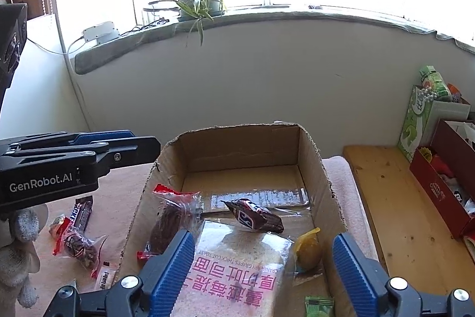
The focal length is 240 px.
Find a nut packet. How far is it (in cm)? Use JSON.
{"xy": [78, 244], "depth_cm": 20.6}
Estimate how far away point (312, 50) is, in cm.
58.9
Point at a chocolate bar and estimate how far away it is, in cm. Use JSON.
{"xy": [257, 216], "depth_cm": 19.0}
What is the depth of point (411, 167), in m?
0.67
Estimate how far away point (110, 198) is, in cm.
30.0
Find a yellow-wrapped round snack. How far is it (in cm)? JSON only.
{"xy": [307, 250], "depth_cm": 19.4}
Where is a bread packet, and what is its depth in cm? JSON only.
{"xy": [233, 278], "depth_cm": 16.4}
